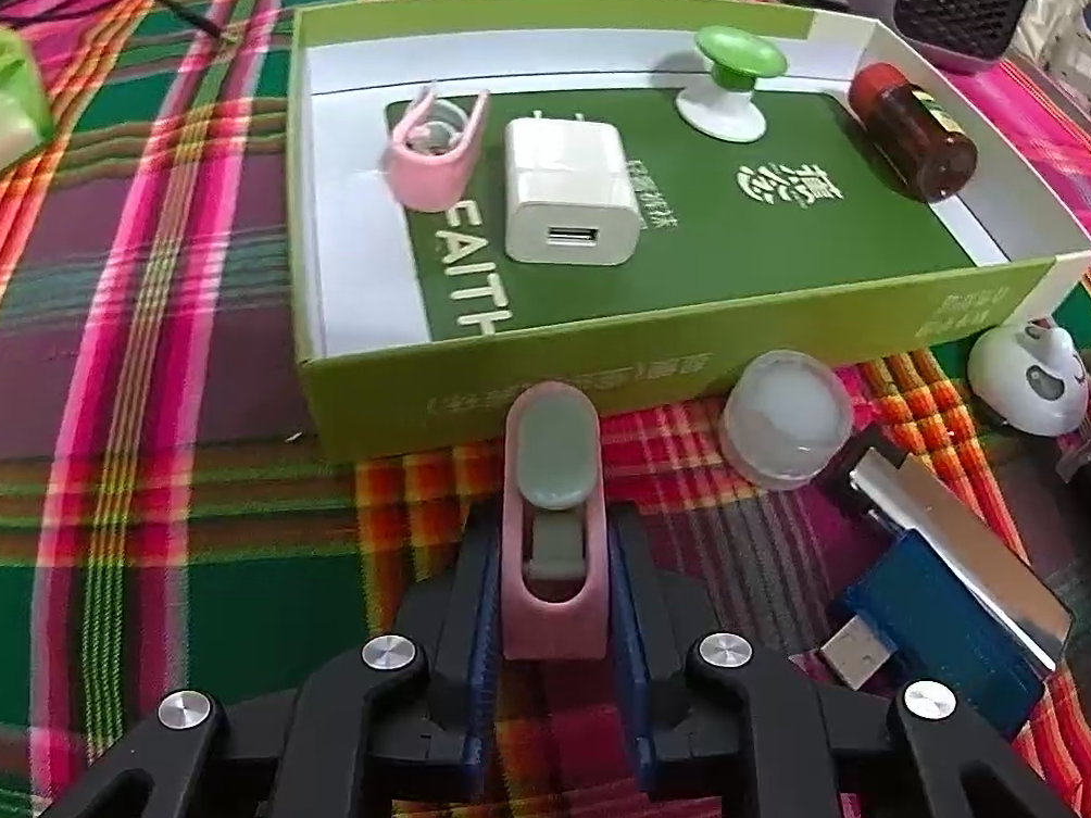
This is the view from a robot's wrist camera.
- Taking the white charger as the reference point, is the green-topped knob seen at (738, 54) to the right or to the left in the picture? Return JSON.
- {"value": "right"}
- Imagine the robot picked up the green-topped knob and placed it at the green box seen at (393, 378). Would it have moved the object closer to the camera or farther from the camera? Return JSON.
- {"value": "closer"}
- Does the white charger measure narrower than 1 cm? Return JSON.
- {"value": false}
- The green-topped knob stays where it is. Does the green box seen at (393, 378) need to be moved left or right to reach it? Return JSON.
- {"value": "right"}
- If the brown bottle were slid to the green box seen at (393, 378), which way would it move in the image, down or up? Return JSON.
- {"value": "down"}
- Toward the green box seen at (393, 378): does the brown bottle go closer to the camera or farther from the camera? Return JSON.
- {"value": "closer"}
